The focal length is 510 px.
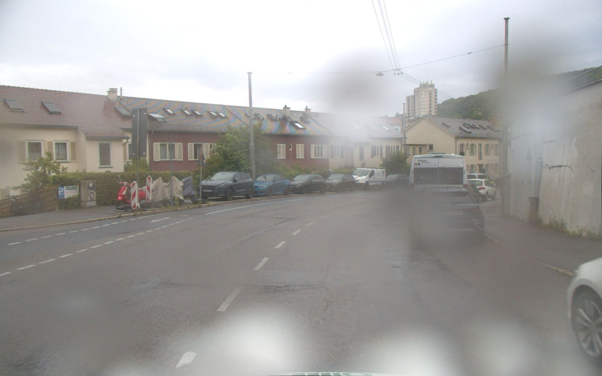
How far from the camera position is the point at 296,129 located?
2165 inches

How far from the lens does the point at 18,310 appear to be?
19.7 ft

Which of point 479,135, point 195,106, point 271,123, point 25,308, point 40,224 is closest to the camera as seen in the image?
point 25,308

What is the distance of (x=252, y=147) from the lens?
3759 cm

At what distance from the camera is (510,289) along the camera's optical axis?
7.61 meters

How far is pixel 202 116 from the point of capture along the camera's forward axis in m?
47.5

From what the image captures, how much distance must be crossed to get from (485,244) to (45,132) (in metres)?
31.6

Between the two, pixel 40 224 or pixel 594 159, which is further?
pixel 40 224

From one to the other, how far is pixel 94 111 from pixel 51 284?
35.5 meters

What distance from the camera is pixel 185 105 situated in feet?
159

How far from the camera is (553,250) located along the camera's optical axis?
1124 centimetres

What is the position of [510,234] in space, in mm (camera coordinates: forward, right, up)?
(14423, 5834, -1356)

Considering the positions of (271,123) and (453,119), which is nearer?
(271,123)

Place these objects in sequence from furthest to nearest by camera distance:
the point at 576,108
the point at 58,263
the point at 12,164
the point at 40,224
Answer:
the point at 12,164, the point at 40,224, the point at 576,108, the point at 58,263

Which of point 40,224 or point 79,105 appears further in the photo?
point 79,105

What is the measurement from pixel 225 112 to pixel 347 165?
55.1 feet

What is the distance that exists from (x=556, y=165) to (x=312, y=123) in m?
43.9

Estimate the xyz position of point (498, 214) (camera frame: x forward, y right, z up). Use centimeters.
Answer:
(2386, 907, -131)

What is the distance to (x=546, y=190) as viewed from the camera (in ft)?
55.6

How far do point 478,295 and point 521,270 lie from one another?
7.98 ft

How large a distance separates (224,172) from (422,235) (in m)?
18.8

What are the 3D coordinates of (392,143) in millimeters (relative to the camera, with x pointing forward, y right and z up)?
(66622, 11376, 5147)

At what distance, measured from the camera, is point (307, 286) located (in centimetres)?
776
